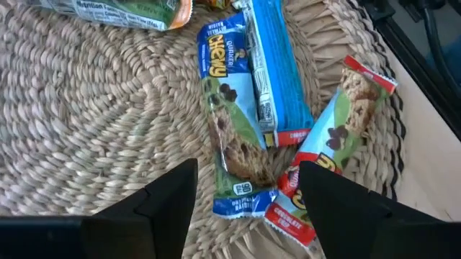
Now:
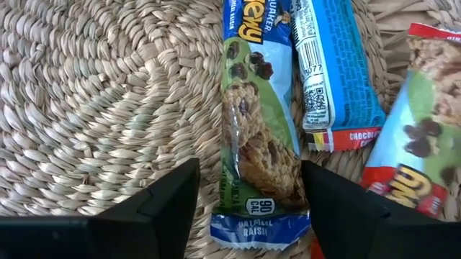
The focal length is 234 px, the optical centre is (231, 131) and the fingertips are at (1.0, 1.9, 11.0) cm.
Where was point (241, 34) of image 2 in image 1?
[211, 73]
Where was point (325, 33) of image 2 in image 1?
[270, 65]
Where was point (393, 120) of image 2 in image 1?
[320, 124]
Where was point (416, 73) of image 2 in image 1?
[342, 93]
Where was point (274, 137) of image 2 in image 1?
[244, 140]
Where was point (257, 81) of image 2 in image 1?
[227, 104]
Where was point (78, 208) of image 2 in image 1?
[96, 193]
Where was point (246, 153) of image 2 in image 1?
[227, 154]
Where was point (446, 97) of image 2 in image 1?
[355, 114]
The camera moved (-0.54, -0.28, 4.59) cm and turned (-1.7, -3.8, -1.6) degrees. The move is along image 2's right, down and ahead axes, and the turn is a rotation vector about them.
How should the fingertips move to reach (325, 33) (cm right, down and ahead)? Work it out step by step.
In image 1: (270, 65)
Lens distortion: small
With the camera's turn undone = (270, 65) rotated by (1.7, 3.8, 1.6) degrees = (289, 58)
Disparity in x = 289 − 325 = -36 px
Pixels from centre = 289 − 231 = 58 px
Depth = (focal length × move right − pixels from centre × move ahead) / disparity = (234 × (-0.54) − 58 × 4.59) / (-36) = (-126.36 − 266.22) / (-36) = -392.58 / (-36) = 10.9 cm
Right of the camera = (x − centre x) × depth / focal length = (325 − 231) × 10.9 / 234 = 4.4 cm
Down from the camera = (y − centre y) × depth / focal length = (33 − 131) × 10.9 / 234 = -4.6 cm
From the fingertips = (right, down, depth) − fingertips = (4.4, -4.6, 10.9) − (1.0, 1.9, 11.0) = (3.4, -6.5, -0.1) cm
Would the fingertips close on that exact spot? no
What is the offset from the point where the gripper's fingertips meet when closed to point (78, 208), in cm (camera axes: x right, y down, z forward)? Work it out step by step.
In image 1: (96, 193)
Lens distortion: small
With the camera's turn undone = (96, 193) rotated by (1.7, 3.8, 1.6) degrees = (115, 180)
Disparity in x = 115 − 78 = 37 px
Pixels from centre = 115 − 231 = -116 px
Depth = (focal length × move right − pixels from centre × move ahead) / disparity = (234 × (-0.54) − (-116) × 4.59) / 37 = (-126.36 − (-532.44)) / 37 = 406.08 / 37 = 11.0 cm
Right of the camera = (x − centre x) × depth / focal length = (78 − 231) × 11.0 / 234 = -7.2 cm
Down from the camera = (y − centre y) × depth / focal length = (208 − 131) × 11.0 / 234 = 3.6 cm
From the fingertips = (right, down, depth) − fingertips = (-7.2, 3.6, 11.0) − (1.0, 1.9, 11.0) = (-8.2, 1.7, 0.0) cm
Would the fingertips close on that exact spot? no
